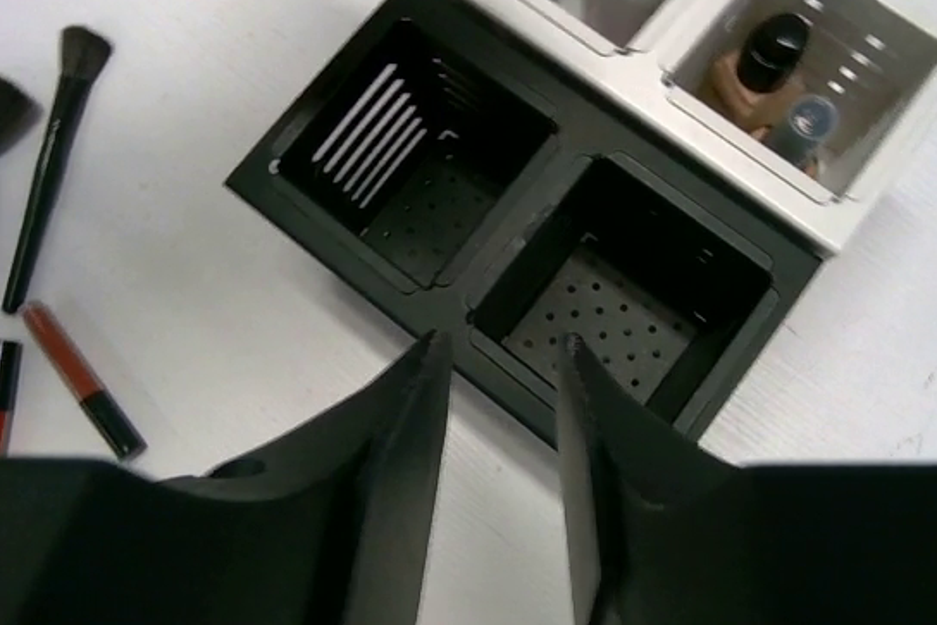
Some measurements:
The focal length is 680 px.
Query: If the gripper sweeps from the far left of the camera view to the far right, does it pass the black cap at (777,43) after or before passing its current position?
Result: after
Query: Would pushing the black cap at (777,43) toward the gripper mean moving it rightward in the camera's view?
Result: no
